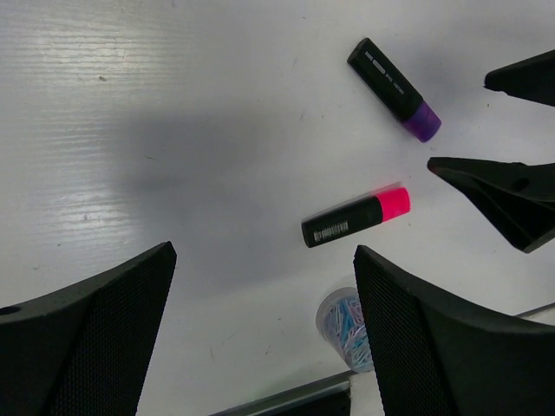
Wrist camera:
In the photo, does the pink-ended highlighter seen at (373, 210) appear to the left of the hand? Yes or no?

no

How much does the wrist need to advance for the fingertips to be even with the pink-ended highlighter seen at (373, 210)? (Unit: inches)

approximately 4.4 in

